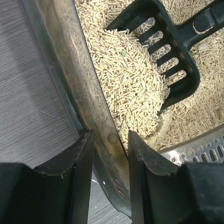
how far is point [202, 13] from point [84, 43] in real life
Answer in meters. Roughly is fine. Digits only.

0.10

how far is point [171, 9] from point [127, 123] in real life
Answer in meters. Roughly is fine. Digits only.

0.15

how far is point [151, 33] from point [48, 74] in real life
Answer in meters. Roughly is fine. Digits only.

0.12

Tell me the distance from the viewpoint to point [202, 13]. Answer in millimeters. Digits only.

149

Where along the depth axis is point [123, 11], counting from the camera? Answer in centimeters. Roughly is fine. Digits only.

18

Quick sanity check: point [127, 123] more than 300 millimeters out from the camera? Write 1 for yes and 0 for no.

0

